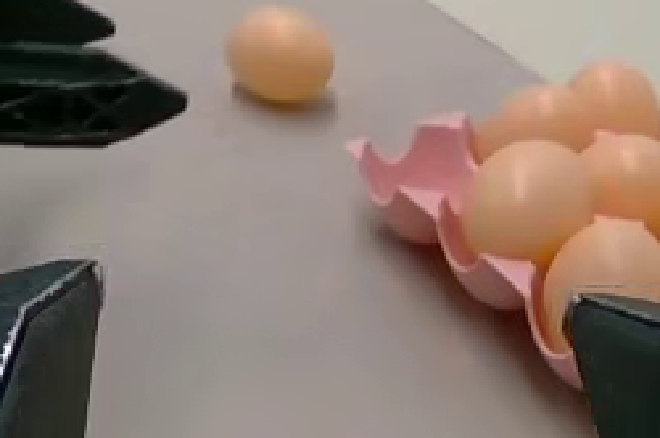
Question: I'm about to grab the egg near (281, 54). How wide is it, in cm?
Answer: 4.5 centimetres.

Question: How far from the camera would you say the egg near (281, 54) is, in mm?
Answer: 435 millimetres.

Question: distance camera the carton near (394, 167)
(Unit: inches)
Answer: 15.3 inches.

